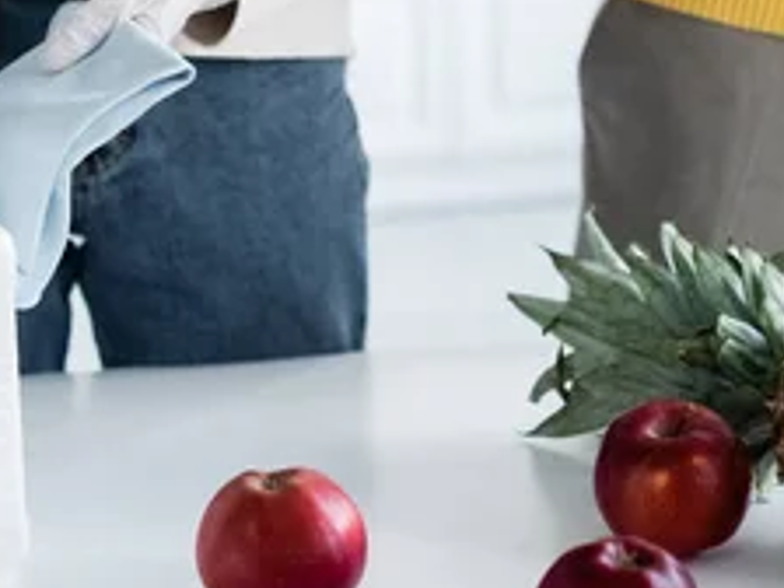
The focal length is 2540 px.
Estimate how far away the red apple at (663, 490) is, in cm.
112.2
